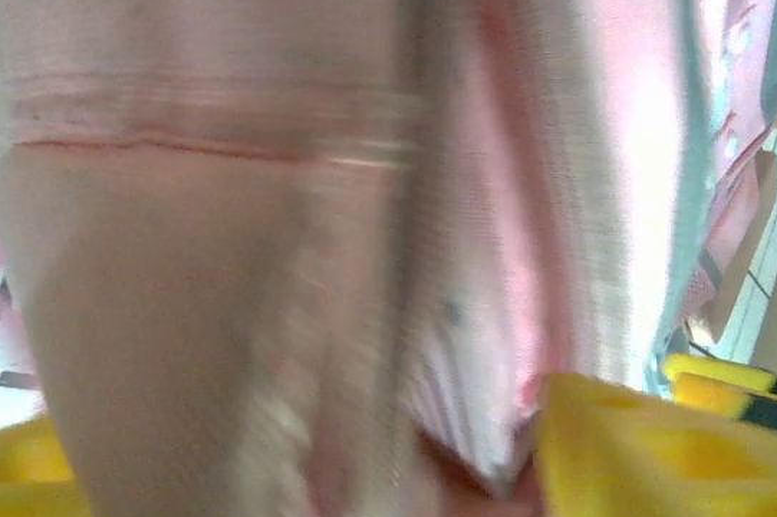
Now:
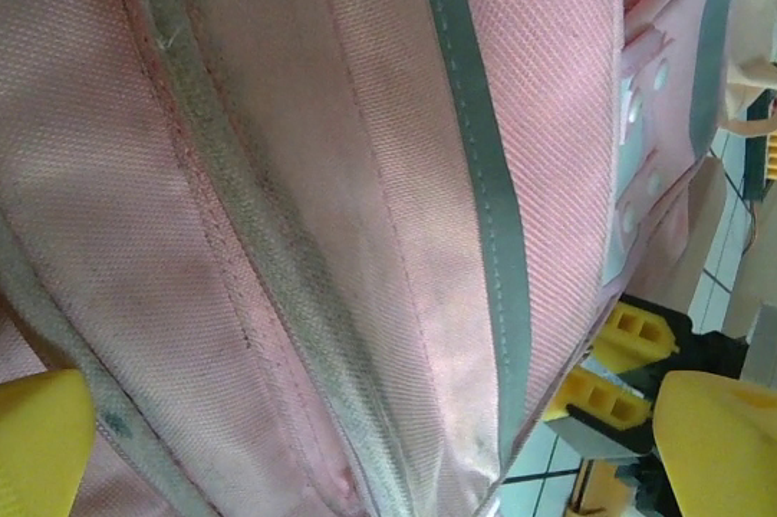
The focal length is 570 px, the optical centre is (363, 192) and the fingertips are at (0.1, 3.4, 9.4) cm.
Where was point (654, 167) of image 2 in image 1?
[732, 129]
